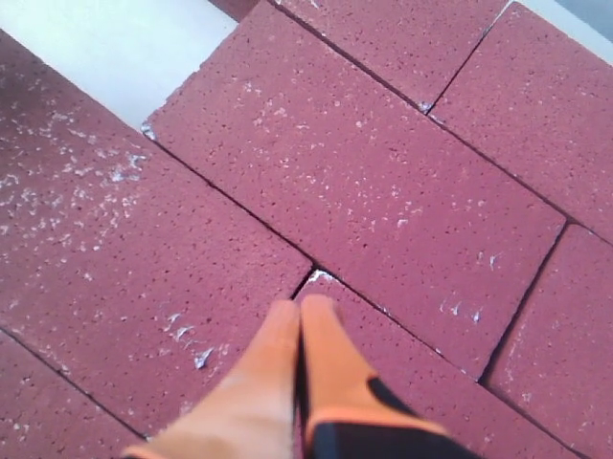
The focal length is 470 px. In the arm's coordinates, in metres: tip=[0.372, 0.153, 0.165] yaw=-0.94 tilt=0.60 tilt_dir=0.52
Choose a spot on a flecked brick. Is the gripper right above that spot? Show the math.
Flecked brick: at (379, 195)
Going straight down, the gripper lands at: (279, 327)
Gap right in the image ≈ 0.058 m
Gap up in the image ≈ 0.076 m
Image right, in the arm's axes = (cos(yaw), sin(yaw)) = (cos(-0.94), sin(-0.94)) = (0.590, -0.808)
Image up, in the arm's axes = (-sin(yaw), cos(yaw)) = (0.808, 0.590)
Move = gap right × image right + gap up × image up = 0.058 × (0.590, -0.808) + 0.076 × (0.808, 0.590) = (0.096, -0.002) m
New position = tip + move = (0.372, 0.153) + (0.096, -0.002) = (0.468, 0.151) m
Length of the move = √(0.096² + (-0.002)²) = 0.096 m
Lined up (within 0.02 m)? 0.096 ≥ 0.02, so no
